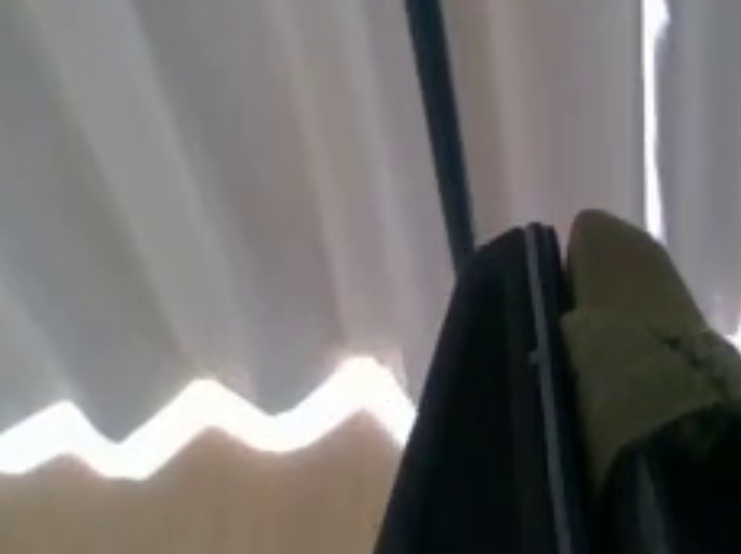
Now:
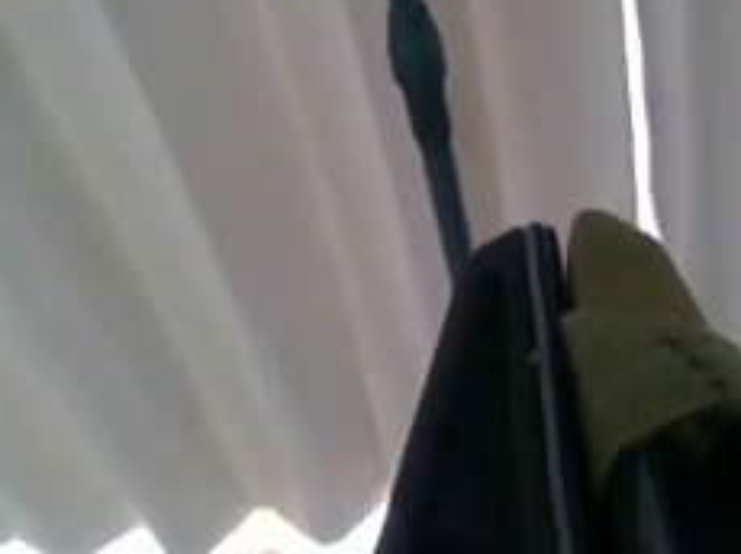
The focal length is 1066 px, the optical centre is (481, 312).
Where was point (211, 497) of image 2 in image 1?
[148, 366]
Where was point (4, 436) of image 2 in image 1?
out of view
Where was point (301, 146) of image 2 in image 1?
out of view
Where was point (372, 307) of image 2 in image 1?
[329, 114]
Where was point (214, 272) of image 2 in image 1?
[143, 53]
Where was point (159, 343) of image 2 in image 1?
[84, 150]
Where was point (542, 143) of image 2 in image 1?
out of view
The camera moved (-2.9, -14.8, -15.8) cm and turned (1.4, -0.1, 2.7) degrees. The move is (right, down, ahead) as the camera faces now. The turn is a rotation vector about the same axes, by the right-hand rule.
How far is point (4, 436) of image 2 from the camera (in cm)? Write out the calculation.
Match in image 1: out of view, so can't triangulate
Depth ≈ 127.5 cm
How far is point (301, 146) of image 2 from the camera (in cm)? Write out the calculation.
Match in image 1: out of view, so can't triangulate
Depth ≈ 99.0 cm
